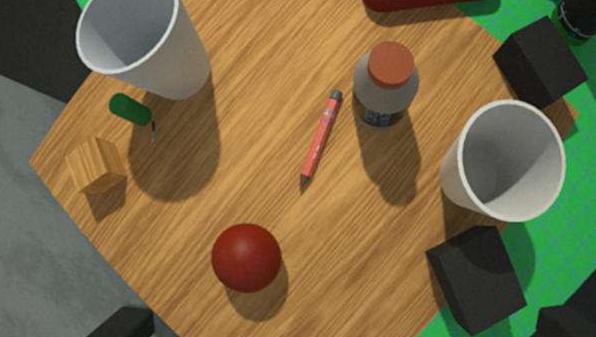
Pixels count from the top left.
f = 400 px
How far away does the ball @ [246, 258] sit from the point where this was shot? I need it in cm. 28.3
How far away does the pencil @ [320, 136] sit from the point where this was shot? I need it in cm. 33.5
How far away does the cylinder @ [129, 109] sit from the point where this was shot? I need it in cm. 32.5
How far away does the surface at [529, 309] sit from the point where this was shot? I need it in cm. 30.3
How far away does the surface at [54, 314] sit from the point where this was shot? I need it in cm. 48.6
